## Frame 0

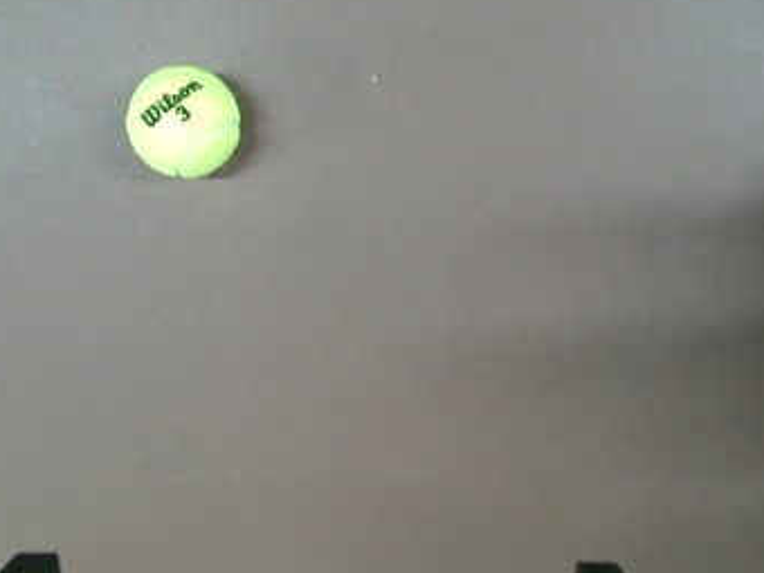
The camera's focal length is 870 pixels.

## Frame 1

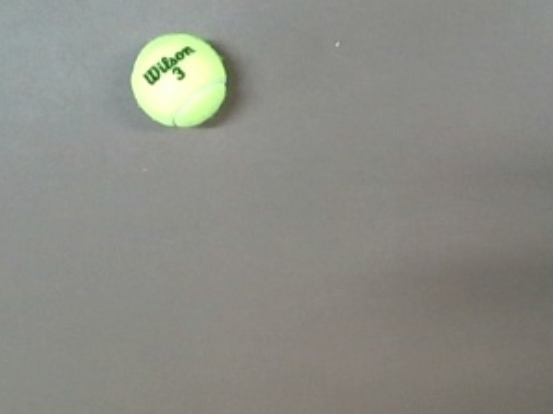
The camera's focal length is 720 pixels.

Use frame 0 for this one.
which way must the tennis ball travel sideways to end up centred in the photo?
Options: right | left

right

